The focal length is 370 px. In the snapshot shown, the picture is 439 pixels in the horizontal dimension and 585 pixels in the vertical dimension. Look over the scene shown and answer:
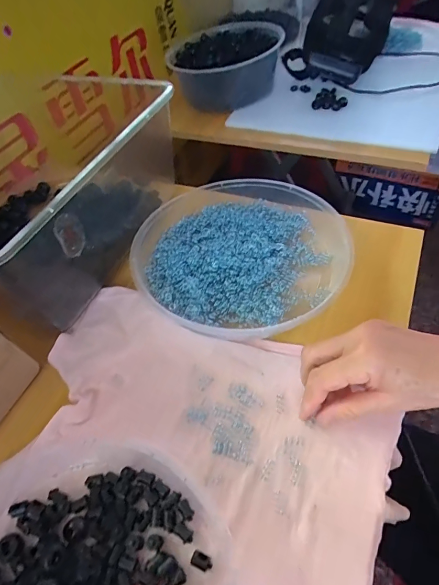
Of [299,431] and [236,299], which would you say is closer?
[299,431]

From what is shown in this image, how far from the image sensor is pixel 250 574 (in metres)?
0.253

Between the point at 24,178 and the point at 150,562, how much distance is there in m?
0.560

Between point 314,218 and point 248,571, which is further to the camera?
point 314,218

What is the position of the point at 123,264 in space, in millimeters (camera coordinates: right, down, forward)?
(-111, -32, 423)

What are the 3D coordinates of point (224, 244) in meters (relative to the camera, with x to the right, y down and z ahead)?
(0.006, -0.055, 0.415)

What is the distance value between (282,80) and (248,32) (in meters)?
0.139

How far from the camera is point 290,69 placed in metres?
0.742

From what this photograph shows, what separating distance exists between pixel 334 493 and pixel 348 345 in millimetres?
112

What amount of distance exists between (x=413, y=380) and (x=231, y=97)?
0.666 meters

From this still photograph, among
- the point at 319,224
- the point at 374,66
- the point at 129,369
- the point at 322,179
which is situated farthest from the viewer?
the point at 322,179

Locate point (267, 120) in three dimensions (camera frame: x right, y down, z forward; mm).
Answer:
(104, -372, 792)

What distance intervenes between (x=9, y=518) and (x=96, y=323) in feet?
0.597

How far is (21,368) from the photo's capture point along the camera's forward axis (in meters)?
0.356

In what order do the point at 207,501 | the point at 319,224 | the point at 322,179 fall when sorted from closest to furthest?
the point at 207,501, the point at 319,224, the point at 322,179

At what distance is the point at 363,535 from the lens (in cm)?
26.3

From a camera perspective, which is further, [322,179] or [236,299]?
[322,179]

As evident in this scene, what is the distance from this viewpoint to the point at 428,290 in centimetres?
96.3

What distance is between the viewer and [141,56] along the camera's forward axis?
75.8 centimetres

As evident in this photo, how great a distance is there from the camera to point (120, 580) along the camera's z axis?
25.2 centimetres

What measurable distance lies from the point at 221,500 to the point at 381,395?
0.145 m

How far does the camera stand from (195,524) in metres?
0.273

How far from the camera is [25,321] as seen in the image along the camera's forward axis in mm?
357
